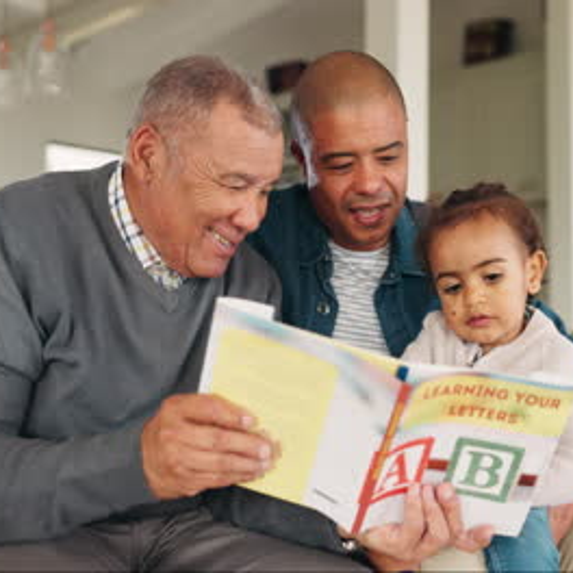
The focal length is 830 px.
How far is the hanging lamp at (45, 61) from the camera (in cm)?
358.0
